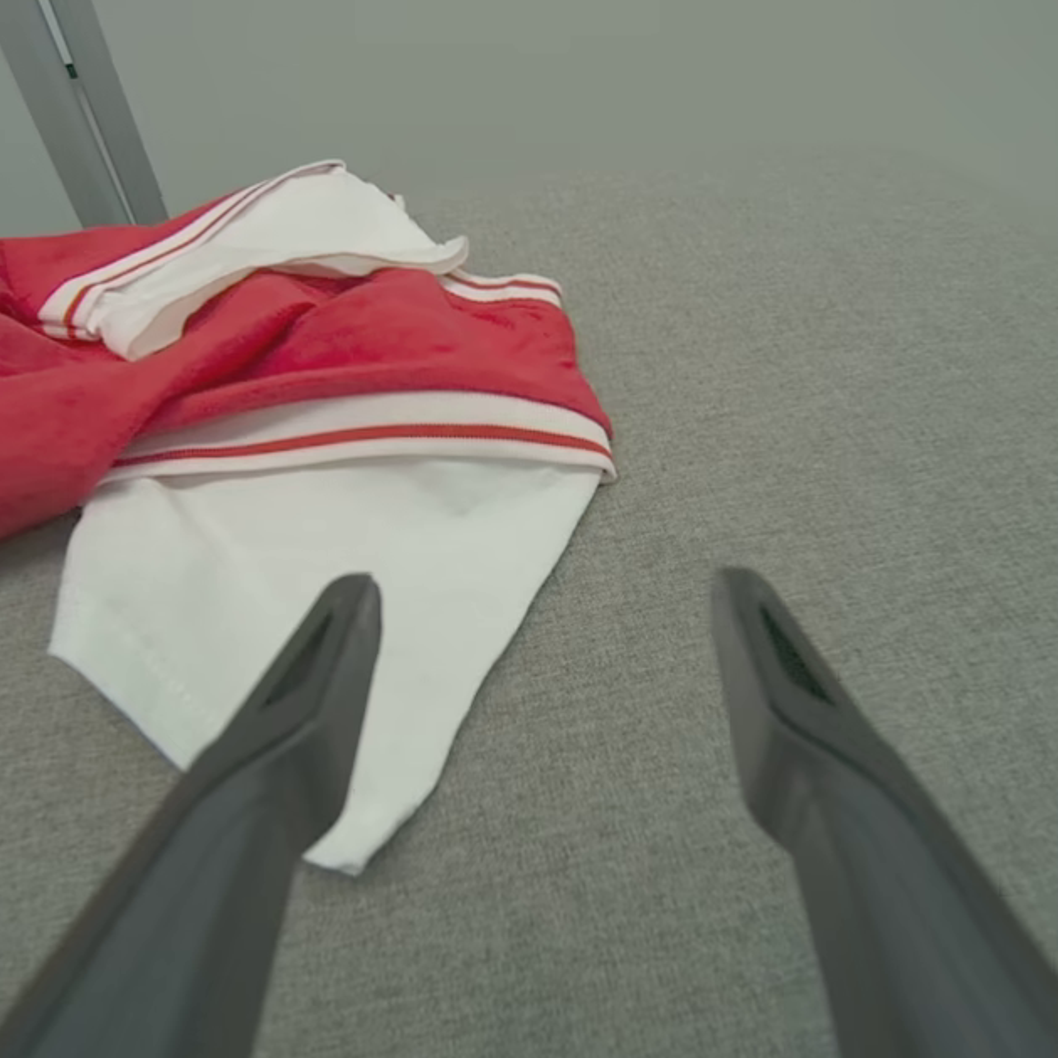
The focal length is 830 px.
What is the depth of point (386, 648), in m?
0.190
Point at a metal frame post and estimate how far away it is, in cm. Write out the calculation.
Pixel: (61, 79)
Opposite edges: (19, 89), (106, 52)
Size in pixels = sqrt((106 - 19)^2 + (89 - 52)^2) = 95 px
Real size ≈ 7.5 cm
Depth = focal length * real size / size in pixels = 830 * 7.5 / 95 = 65.5 cm
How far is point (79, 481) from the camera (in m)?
0.210
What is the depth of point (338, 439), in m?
0.223
